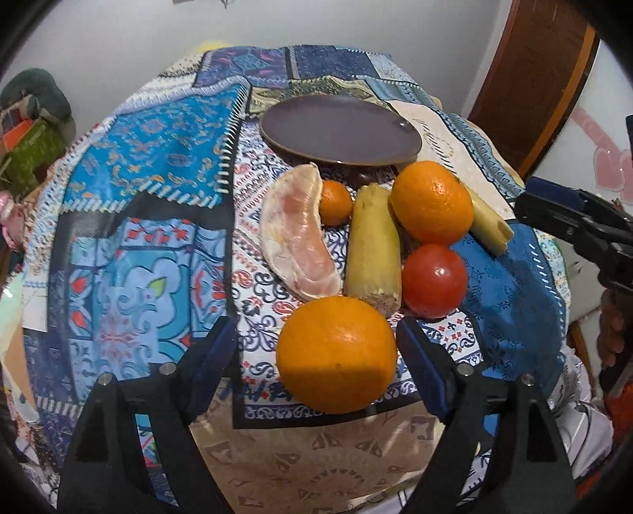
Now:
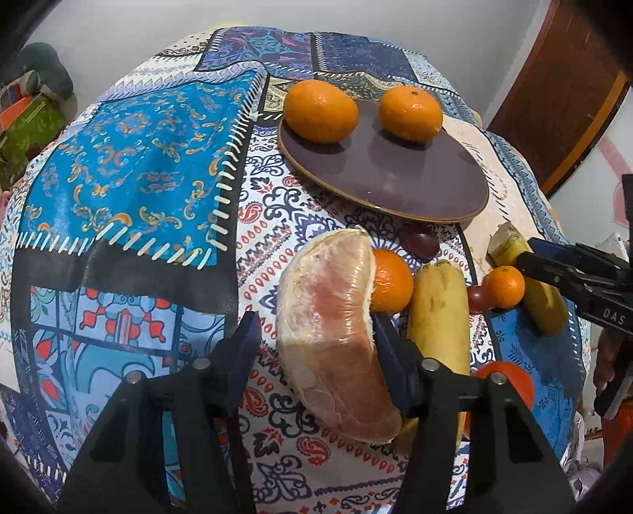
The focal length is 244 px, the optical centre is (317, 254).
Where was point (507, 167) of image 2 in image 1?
[457, 135]
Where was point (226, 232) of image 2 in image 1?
[227, 182]
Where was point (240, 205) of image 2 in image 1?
[235, 165]
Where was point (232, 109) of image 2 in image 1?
[225, 112]
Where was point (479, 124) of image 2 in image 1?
[437, 106]
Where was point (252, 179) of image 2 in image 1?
[243, 152]
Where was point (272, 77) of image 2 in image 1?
[254, 87]
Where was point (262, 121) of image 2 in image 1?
[248, 119]
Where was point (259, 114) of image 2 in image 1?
[246, 114]
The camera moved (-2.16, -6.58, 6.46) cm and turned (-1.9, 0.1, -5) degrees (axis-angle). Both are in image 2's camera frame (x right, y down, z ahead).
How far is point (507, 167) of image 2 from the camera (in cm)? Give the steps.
Same point in image 1: (457, 135)
Lens distortion: too large to triangulate
Depth by eye ≈ 25.9 cm
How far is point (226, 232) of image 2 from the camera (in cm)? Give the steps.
Same point in image 1: (227, 182)
Lens distortion: too large to triangulate
Depth by eye ≈ 13.7 cm
